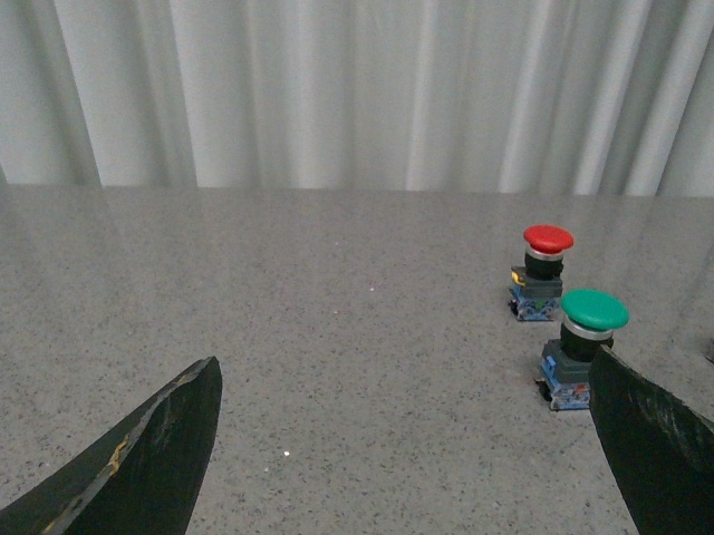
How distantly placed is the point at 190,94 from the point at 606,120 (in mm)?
587

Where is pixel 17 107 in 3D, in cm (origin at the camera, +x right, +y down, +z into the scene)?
(-49.6, -24.4, 64.5)

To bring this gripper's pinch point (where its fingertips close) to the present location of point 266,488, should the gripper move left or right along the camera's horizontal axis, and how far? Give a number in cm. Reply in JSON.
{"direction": "left", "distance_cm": 5.9}

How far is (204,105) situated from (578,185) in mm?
566

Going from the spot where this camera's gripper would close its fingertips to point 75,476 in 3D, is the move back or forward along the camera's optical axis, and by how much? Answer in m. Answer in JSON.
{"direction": "back", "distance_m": 0.038}

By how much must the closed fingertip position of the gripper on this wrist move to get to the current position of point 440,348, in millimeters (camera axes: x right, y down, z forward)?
(57, 38, 252)

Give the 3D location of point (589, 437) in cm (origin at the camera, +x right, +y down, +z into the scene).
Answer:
(14.6, 10.3, 27.7)

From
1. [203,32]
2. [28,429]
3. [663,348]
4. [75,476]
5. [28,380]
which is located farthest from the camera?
[203,32]

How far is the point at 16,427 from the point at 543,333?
0.387m

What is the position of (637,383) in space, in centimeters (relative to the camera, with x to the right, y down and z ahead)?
(5.4, 2.1, 8.5)

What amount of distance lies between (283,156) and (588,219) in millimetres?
446

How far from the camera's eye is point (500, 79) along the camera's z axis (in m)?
0.619

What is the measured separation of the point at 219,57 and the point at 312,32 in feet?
0.446

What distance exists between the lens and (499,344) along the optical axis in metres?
0.358

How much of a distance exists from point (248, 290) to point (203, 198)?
0.946 ft

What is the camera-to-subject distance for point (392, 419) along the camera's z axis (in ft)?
0.946

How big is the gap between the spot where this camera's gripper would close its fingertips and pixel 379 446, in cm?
18.8

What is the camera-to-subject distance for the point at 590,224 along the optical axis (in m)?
0.585

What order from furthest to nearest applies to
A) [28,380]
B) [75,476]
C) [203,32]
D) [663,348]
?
[203,32] > [663,348] > [28,380] > [75,476]

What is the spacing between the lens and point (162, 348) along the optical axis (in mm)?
351

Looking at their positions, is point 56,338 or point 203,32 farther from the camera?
point 203,32

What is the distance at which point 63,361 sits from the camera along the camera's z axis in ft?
1.102

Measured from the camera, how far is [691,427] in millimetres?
74

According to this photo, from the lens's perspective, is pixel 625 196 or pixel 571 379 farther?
pixel 625 196

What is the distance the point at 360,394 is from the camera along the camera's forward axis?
0.308 m

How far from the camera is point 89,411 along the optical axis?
0.956 ft
